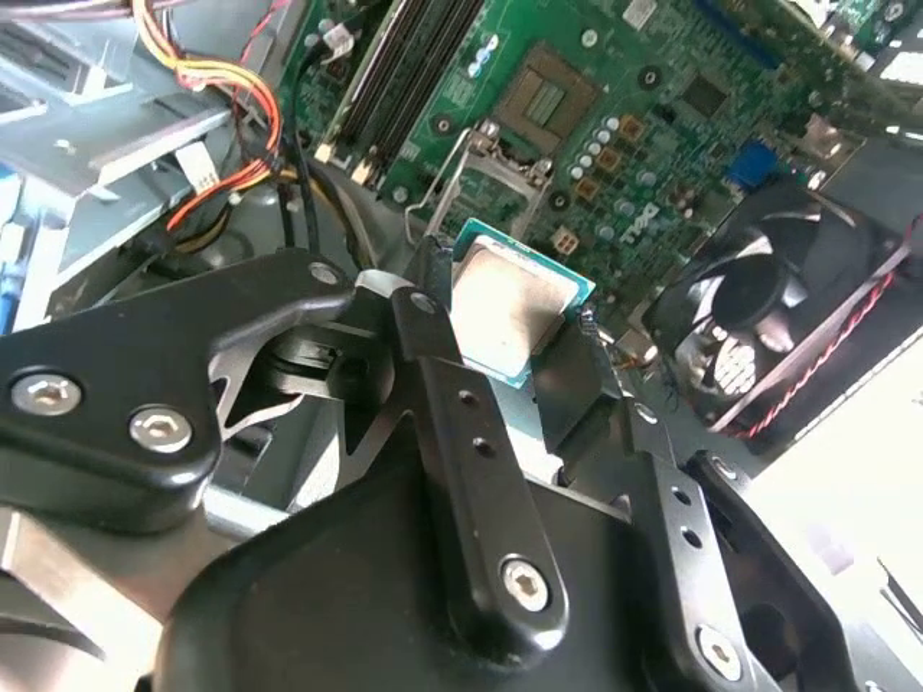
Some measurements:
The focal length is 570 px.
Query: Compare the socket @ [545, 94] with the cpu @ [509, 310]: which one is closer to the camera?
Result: the cpu
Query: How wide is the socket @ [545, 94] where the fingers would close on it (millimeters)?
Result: 40 millimetres
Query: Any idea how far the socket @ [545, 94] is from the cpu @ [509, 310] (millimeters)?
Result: 181 millimetres
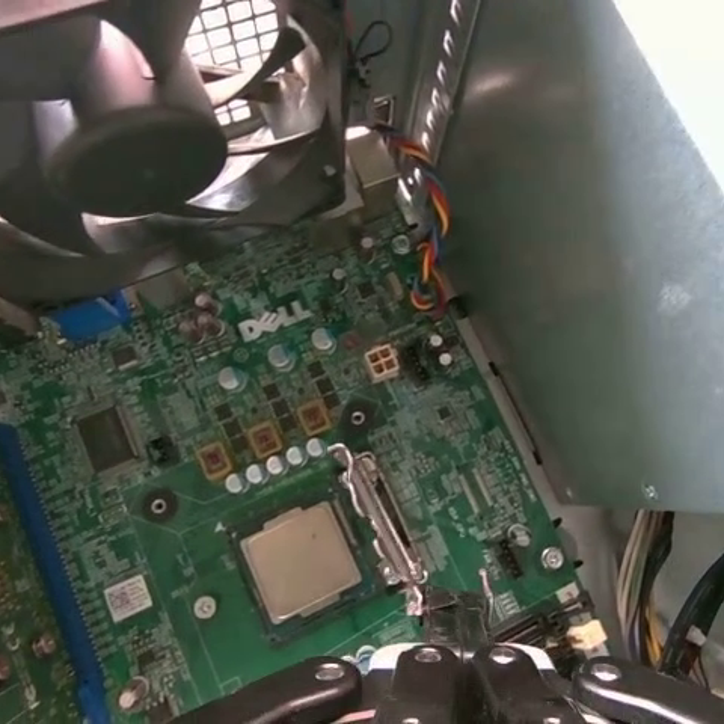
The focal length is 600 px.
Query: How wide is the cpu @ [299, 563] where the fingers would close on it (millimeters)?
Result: 33 millimetres
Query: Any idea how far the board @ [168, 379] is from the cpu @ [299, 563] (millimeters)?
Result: 81 millimetres
